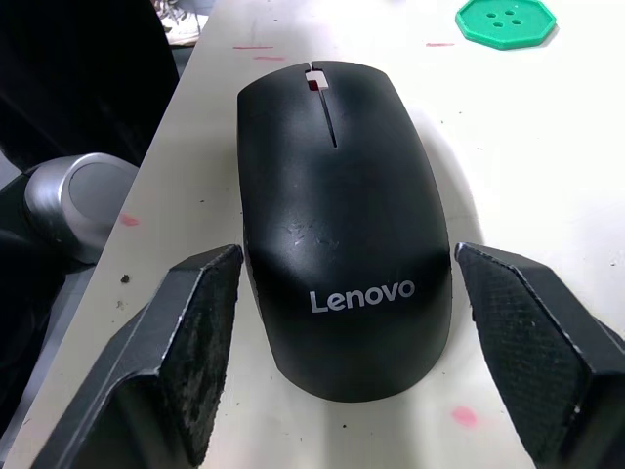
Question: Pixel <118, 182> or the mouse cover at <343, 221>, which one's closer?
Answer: The mouse cover at <343, 221>.

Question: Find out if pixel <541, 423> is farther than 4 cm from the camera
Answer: Yes.

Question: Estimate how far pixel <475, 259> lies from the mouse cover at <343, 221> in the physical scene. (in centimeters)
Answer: Approximately 3.5 cm.

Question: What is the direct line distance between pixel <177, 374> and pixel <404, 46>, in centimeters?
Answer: Approximately 20.7 cm.

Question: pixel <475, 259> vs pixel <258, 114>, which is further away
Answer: Pixel <258, 114>.

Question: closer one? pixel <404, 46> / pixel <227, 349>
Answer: Pixel <227, 349>.

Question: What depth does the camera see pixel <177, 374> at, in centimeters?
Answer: Approximately 6.1 cm.

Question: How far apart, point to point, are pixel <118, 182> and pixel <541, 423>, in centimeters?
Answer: Approximately 33.2 cm.

